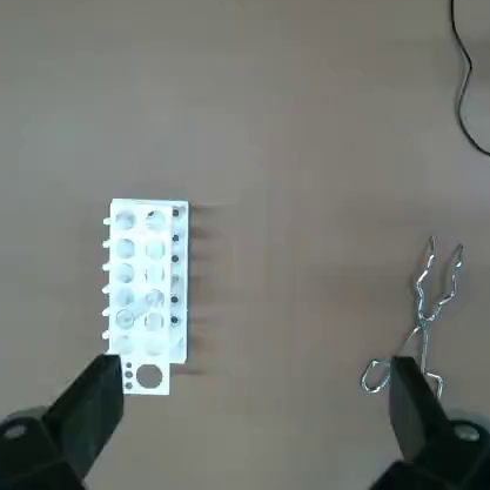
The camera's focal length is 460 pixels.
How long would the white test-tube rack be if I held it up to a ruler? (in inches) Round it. 9 inches.
